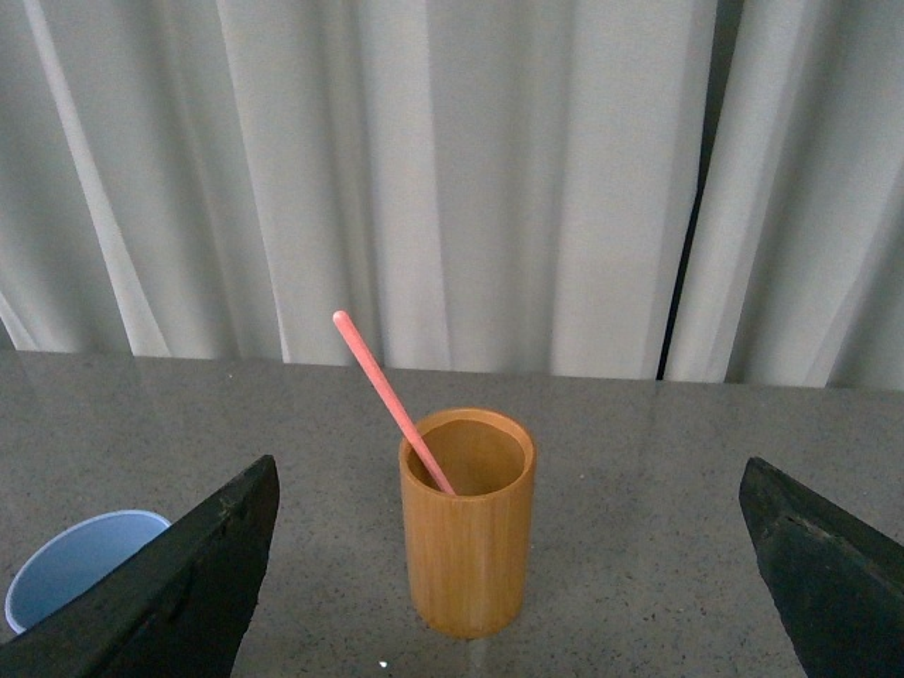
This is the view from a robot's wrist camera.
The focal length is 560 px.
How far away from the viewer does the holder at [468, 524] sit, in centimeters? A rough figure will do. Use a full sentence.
The holder at [468, 524] is at a depth of 30 centimeters.
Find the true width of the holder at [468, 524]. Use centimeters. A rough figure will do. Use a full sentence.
Measured across, the holder at [468, 524] comes to 8 centimeters.
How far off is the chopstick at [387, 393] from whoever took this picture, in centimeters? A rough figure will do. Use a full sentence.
The chopstick at [387, 393] has a depth from the camera of 32 centimeters.
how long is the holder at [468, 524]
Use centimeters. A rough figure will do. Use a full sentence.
At its longest, the holder at [468, 524] measures roughly 15 centimeters.
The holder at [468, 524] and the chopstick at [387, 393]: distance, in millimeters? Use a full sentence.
The 3D distance between the holder at [468, 524] and the chopstick at [387, 393] comes to 85 millimeters.
